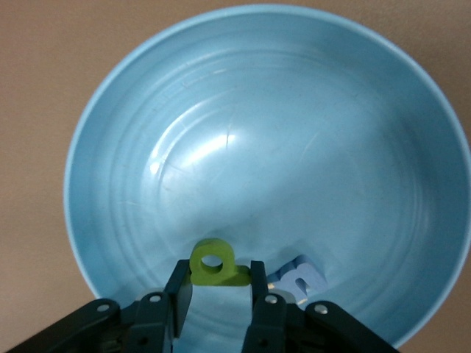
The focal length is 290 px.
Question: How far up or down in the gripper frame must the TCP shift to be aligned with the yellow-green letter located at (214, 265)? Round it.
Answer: 1 cm up

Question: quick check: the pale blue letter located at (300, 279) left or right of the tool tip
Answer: right

